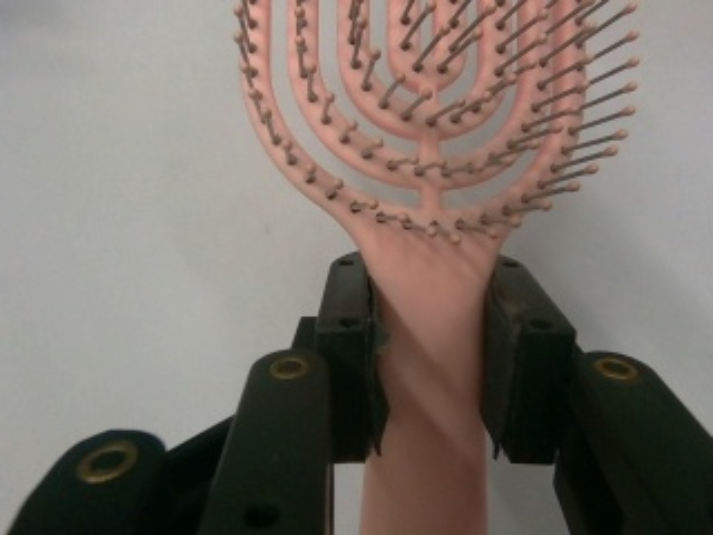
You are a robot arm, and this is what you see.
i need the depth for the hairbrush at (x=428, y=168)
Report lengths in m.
0.08 metres
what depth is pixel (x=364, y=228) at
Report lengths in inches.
3 inches
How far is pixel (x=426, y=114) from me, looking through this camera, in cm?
8 centimetres
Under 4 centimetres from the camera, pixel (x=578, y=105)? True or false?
False
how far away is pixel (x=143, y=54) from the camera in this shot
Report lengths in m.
0.21 metres
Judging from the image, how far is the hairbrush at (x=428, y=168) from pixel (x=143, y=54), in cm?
19 centimetres
